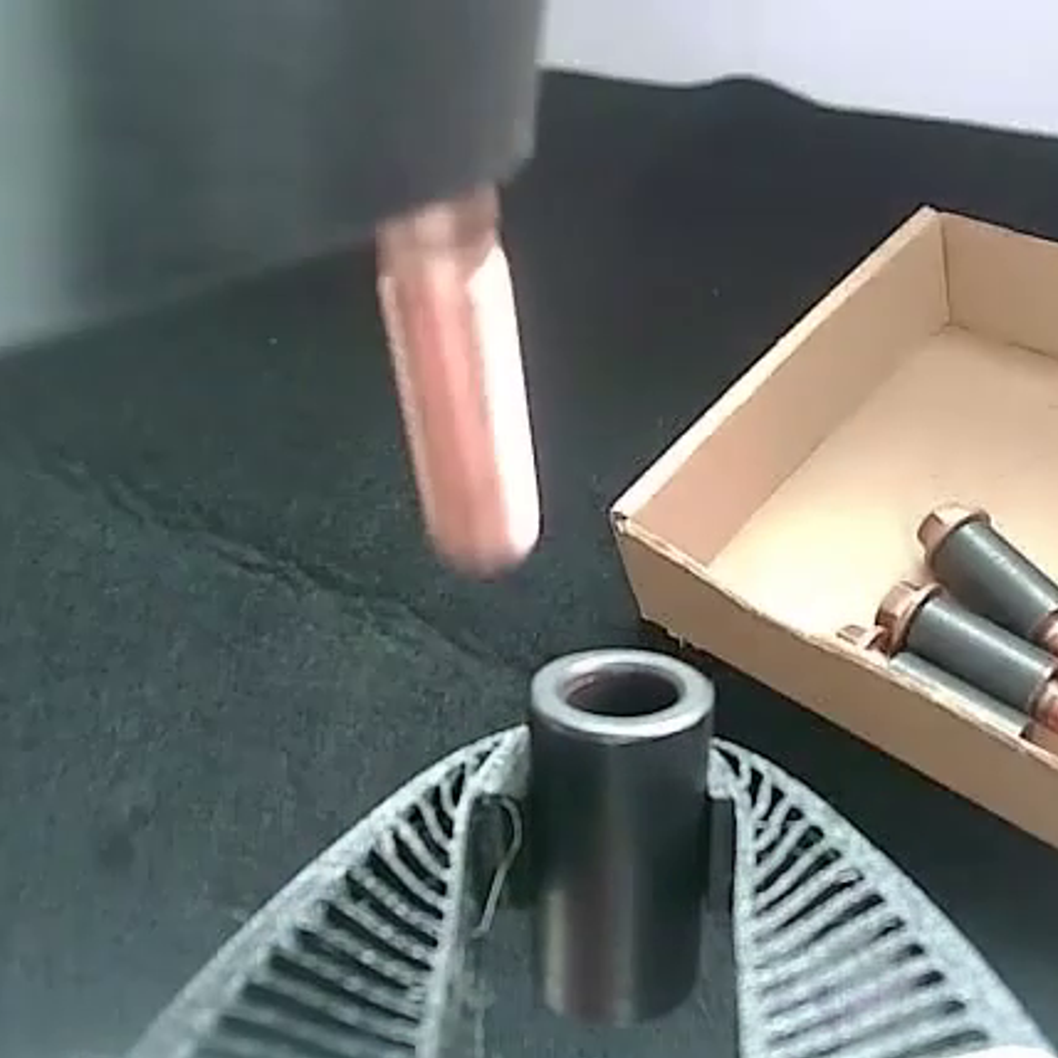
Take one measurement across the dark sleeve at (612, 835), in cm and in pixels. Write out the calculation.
Actual size ≈ 2.0 cm
Endpoints: (524, 833), (707, 839)
Size in pixels = √((707 − 524)² + (839 − 833)²) = 183 px
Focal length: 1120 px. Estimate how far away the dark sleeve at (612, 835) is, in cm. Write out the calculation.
Depth = focal length × actual size ÷ size in pixels = 1120 × 2.0 ÷ 183 = 12.2 cm
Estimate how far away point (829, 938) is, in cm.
9.7
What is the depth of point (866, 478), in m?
0.334
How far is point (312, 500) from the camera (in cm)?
37.4
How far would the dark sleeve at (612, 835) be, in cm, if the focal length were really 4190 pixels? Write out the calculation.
Depth = focal length × actual size ÷ size in pixels = 4190 × 2.0 ÷ 183 = 45.8 cm
